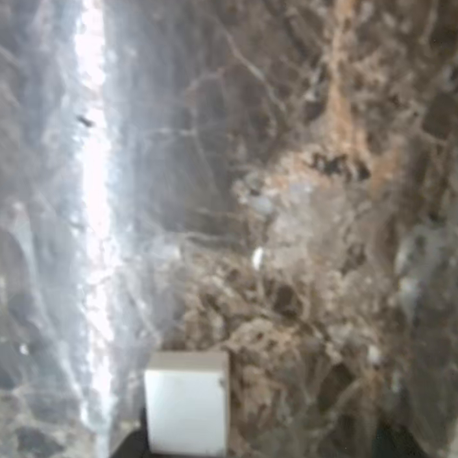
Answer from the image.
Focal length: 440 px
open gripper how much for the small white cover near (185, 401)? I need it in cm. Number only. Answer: 1.8
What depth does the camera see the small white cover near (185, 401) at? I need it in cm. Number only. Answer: 9.3
